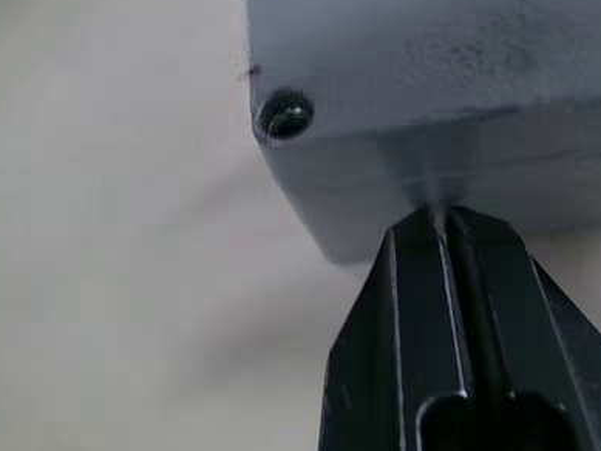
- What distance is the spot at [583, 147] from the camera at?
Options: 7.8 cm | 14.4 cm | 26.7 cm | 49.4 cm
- 7.8 cm
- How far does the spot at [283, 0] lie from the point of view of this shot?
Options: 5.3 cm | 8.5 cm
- 8.5 cm
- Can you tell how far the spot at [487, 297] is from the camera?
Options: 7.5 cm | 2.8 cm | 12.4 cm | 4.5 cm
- 7.5 cm
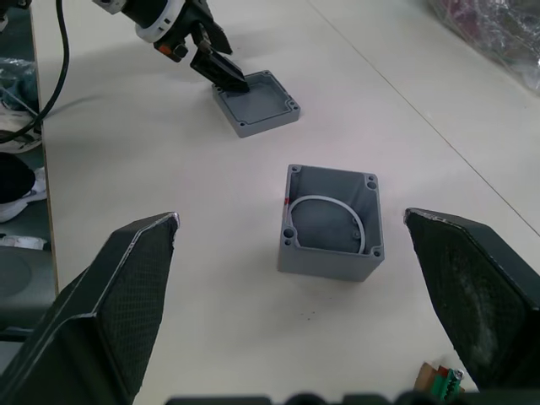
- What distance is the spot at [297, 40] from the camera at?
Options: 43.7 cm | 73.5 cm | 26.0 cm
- 43.7 cm
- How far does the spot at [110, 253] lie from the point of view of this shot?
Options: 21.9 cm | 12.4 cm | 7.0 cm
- 7.0 cm
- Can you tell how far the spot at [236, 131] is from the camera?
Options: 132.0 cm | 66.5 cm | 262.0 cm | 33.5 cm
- 33.5 cm
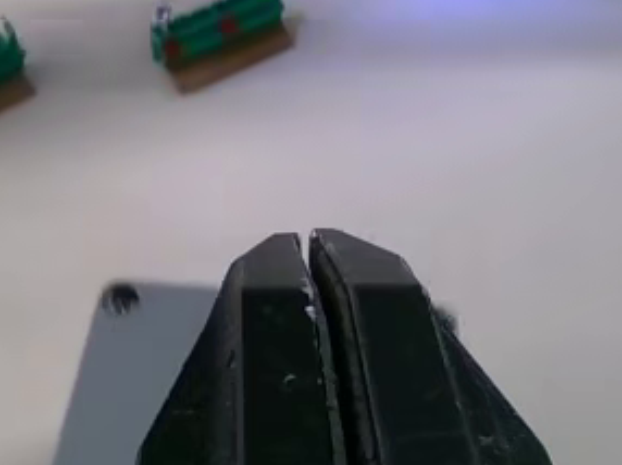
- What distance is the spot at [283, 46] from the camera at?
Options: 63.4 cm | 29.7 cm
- 29.7 cm
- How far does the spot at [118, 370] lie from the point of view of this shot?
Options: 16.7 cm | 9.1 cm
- 16.7 cm
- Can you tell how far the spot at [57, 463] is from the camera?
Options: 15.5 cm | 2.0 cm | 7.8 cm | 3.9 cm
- 15.5 cm
